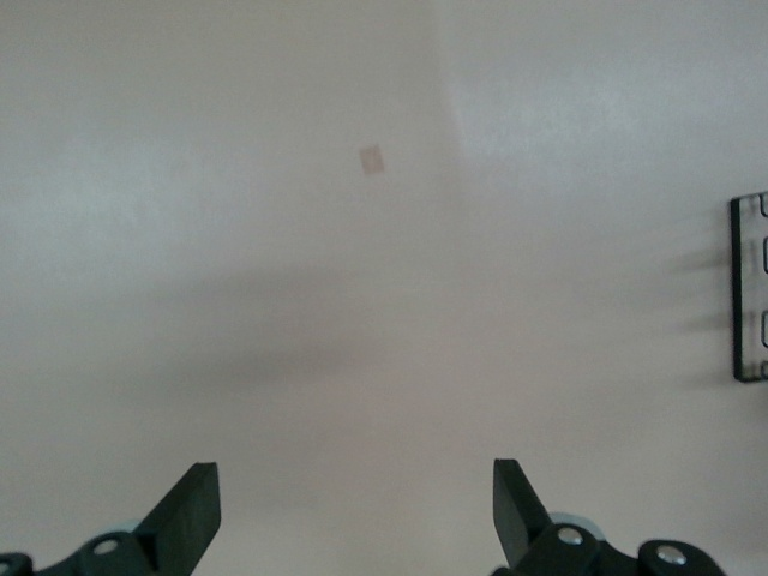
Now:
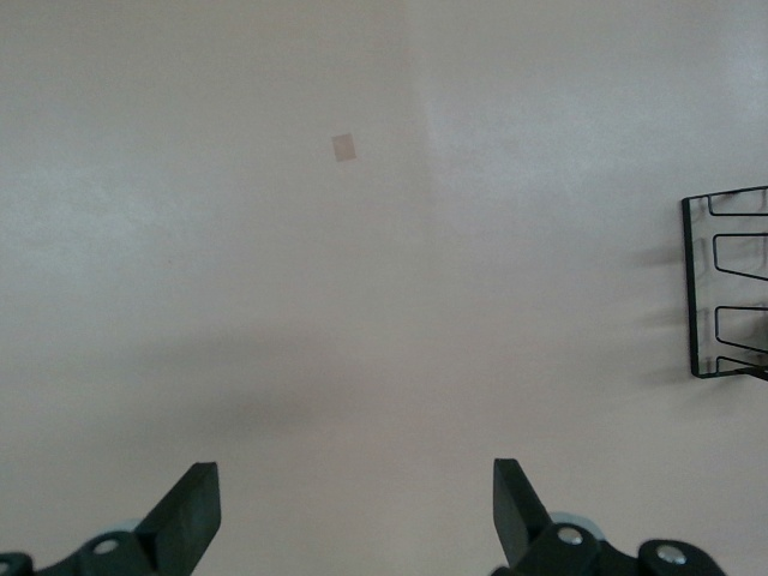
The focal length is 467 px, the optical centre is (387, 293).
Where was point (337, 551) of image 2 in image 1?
[379, 547]
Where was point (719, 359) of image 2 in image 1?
[764, 364]
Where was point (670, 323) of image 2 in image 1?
[714, 326]
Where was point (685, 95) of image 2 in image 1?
[741, 85]
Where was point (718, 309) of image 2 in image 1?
[764, 313]
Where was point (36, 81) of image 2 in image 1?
[60, 106]
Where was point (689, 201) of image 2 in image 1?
[739, 200]
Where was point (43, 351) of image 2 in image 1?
[91, 369]
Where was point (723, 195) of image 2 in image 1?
out of view
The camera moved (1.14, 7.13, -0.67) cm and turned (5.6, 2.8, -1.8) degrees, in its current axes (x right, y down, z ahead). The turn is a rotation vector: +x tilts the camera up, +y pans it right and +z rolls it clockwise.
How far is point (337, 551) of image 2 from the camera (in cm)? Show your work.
In image 1: (379, 547)
Lens distortion: small
Without the rotation = (379, 547) rotated by (-5.6, -2.8, 1.8) degrees = (346, 610)
Parallax in y = 610 − 551 = 59 px
Pixels from centre = 610 − 293 = 317 px
Depth = (focal length × move down − pixels from centre × move ahead) / parallax = (467 × 7.13 − 317 × (-0.67)) / 59 = (3329.71 − (-212.39)) / 59 = 3542.1 / 59 = 60.0 cm
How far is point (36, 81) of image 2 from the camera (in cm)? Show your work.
In image 1: (60, 106)
Lens distortion: small
Without the rotation = (60, 106) rotated by (-5.6, -2.8, 1.8) degrees = (43, 141)
Parallax in y = 141 − 81 = 60 px
Pixels from centre = 141 − 293 = -152 px
Depth = (focal length × move down − pixels from centre × move ahead) / parallax = (467 × 7.13 − (-152) × (-0.67)) / 60 = (3329.71 − 101.84) / 60 = 3227.87 / 60 = 53.8 cm
